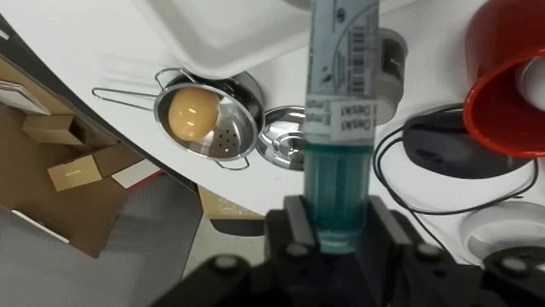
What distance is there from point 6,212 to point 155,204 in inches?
10.35

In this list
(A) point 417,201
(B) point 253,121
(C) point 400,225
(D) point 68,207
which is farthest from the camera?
(D) point 68,207

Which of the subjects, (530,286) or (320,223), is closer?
(530,286)

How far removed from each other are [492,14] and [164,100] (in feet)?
0.871

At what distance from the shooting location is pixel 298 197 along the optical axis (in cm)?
16.8

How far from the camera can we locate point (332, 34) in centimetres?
15.3

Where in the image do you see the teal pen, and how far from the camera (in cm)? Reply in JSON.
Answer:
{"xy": [341, 68], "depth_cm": 15.2}

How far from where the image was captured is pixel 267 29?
0.392 metres

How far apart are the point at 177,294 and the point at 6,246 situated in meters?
0.843

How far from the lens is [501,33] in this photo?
319 millimetres

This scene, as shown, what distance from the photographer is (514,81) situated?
362mm

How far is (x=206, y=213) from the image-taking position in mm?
690

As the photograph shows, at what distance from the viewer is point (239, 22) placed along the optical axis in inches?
15.66

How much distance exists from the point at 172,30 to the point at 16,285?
62.6cm

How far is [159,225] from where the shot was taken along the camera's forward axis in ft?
2.884

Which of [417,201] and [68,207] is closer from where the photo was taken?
[417,201]

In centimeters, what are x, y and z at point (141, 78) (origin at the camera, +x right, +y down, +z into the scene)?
(-12.7, -7.2, 46.8)

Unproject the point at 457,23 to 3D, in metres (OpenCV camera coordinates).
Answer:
(0.133, -0.094, 0.369)
